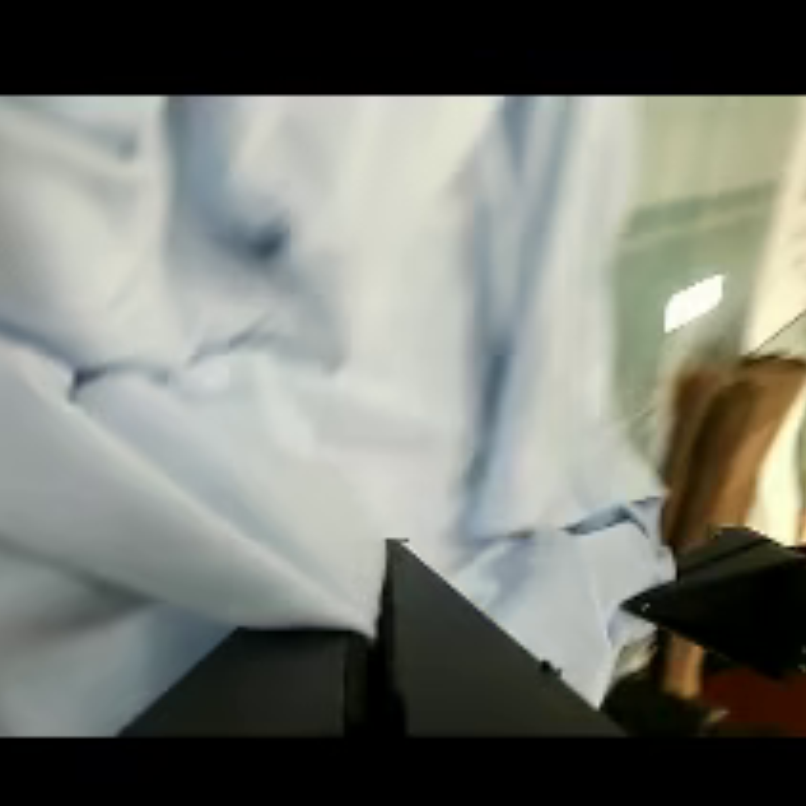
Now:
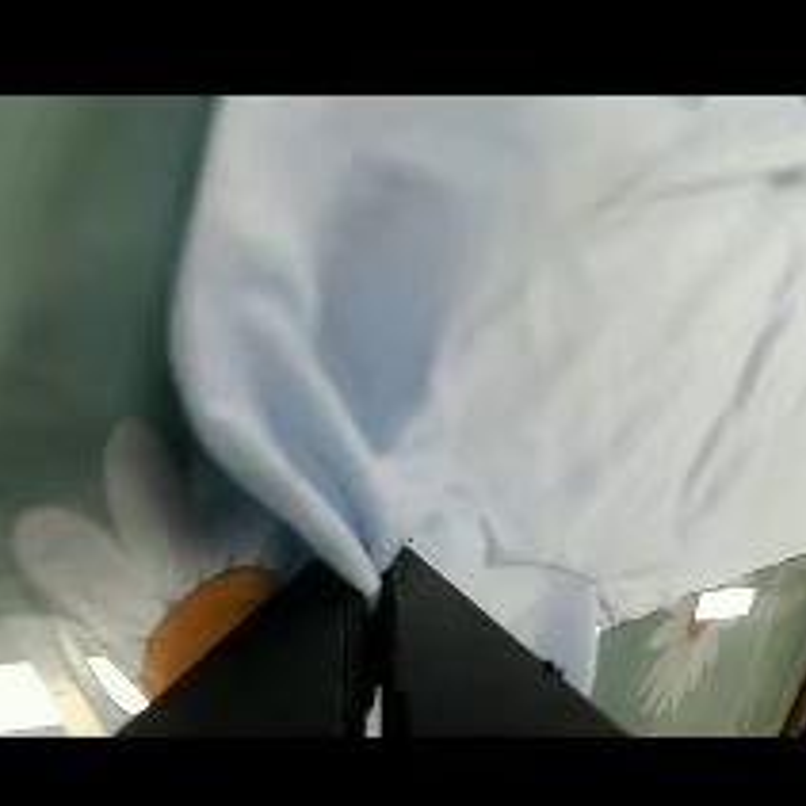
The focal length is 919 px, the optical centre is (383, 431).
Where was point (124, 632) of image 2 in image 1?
out of view
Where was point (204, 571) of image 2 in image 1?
out of view
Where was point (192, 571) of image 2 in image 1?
out of view
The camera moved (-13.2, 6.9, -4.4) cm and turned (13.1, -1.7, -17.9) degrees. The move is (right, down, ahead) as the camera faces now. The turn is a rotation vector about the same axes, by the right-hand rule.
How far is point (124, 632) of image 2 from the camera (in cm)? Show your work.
Same point in image 1: out of view, so can't triangulate
Depth: about 17.2 cm
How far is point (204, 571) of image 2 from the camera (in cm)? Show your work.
Same point in image 1: out of view, so can't triangulate
Depth: about 18.0 cm
